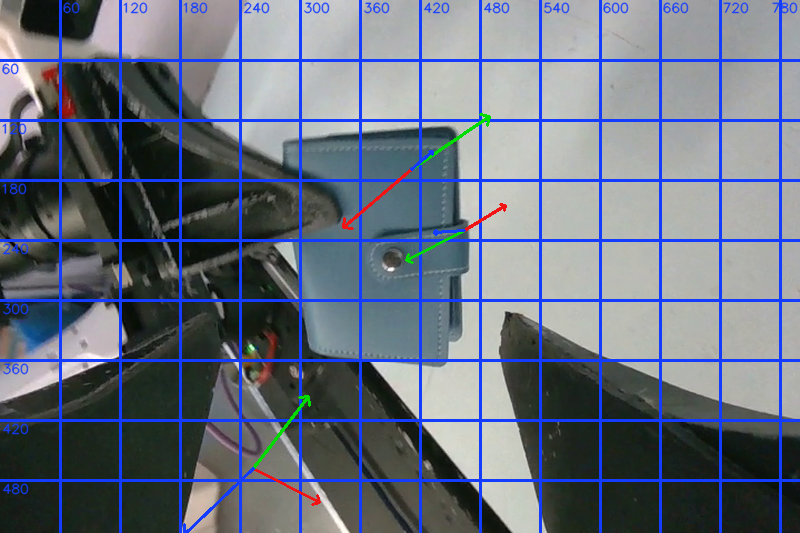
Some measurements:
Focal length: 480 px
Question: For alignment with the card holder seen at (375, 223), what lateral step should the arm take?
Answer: Right by 7 mm

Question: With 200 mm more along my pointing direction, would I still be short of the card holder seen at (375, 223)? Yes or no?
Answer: No

